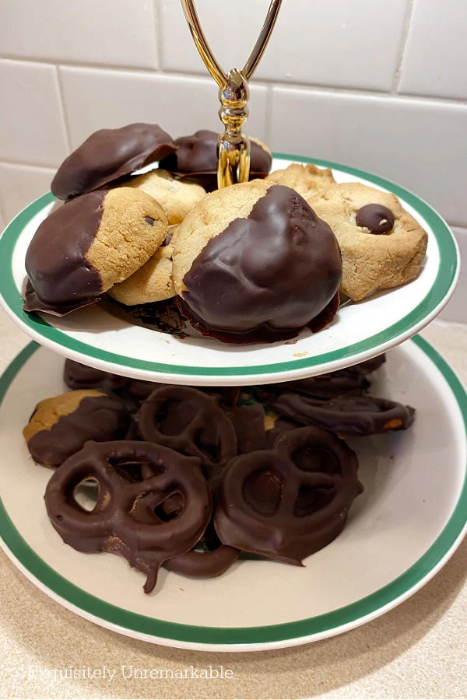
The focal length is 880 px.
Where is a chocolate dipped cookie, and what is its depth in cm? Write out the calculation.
Location: (255, 265)
Opposite edges: (176, 242), (338, 288)
Span in pixels = √((338 - 176)² + (288 - 242)²) = 168 px
Physical span ≈ 7.2 cm
Depth = focal length · physical span / span in pixels = 880 · 7.2 / 168 = 37.7 cm
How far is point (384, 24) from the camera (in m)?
0.526
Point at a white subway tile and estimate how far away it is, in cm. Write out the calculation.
Location: (146, 102)
Opposite edges: (64, 97), (265, 108)
Span in pixels = √((265 - 64)² + (108 - 97)²) = 201 px
Physical span ≈ 13.9 cm
Depth = focal length · physical span / span in pixels = 880 · 13.9 / 201 = 60.9 cm
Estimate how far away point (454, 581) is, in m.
0.458
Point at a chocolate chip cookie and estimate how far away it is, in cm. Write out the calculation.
Location: (91, 248)
Opposite edges: (24, 306), (155, 201)
Span in pixels = √((155 - 24)² + (306 - 201)²) = 168 px
Physical span ≈ 7.3 cm
Depth = focal length · physical span / span in pixels = 880 · 7.3 / 168 = 38.2 cm
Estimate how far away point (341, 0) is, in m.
0.522
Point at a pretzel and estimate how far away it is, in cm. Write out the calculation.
Location: (132, 502)
Opposite edges: (47, 490), (210, 515)
Span in pixels = √((210 - 47)² + (515 - 490)²) = 165 px
Physical span ≈ 8.3 cm
Depth = focal length · physical span / span in pixels = 880 · 8.3 / 165 = 44.3 cm
